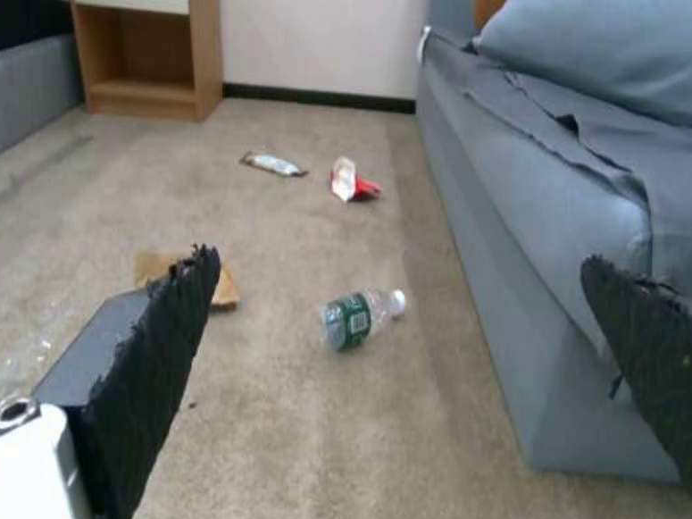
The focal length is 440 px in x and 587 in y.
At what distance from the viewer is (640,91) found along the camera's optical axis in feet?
2.366

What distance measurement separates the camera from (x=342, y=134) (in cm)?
160.0

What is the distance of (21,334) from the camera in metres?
0.721

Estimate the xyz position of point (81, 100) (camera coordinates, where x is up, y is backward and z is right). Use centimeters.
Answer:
(43.4, -161.4, -96.0)

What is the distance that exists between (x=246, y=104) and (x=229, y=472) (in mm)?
1436

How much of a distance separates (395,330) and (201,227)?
507 mm

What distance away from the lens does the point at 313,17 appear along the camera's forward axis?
5.806 ft

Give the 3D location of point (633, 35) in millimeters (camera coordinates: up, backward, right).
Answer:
(290, -727, 495)

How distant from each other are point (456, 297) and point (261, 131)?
3.124 feet

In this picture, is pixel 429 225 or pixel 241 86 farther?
pixel 241 86

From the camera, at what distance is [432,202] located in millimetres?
1220

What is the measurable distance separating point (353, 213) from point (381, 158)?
369 mm

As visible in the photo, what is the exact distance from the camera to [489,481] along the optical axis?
57.1 cm

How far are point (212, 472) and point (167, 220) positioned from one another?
0.600 m

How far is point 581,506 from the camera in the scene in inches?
21.59

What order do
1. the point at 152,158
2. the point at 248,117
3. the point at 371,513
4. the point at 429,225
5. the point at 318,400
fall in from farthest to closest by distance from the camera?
the point at 248,117 > the point at 152,158 > the point at 429,225 > the point at 318,400 > the point at 371,513

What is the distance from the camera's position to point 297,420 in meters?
0.629

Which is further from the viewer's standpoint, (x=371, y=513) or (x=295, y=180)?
(x=295, y=180)

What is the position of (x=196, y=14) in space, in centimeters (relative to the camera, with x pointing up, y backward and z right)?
(63.7, -152.8, -51.6)

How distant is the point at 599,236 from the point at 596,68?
464 mm

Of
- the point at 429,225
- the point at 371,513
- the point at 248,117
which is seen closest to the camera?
the point at 371,513

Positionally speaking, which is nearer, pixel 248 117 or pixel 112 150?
pixel 112 150

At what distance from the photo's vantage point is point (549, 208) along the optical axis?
502 millimetres
